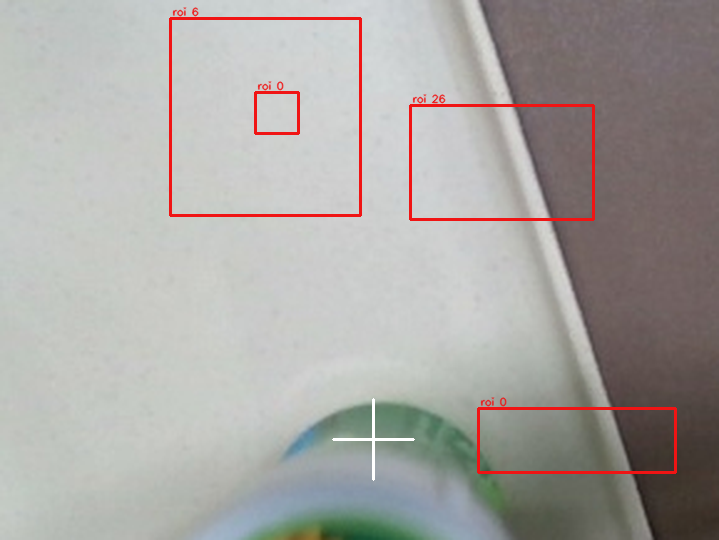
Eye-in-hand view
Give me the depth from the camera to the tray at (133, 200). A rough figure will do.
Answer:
9in.
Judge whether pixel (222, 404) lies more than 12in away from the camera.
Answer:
No.
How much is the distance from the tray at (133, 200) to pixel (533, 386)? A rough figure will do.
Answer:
4in.
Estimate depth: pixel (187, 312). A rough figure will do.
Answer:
9in.
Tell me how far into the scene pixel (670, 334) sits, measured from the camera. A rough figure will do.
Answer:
8in.
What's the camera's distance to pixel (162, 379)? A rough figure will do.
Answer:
9in.
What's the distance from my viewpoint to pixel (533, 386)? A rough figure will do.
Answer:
8in.
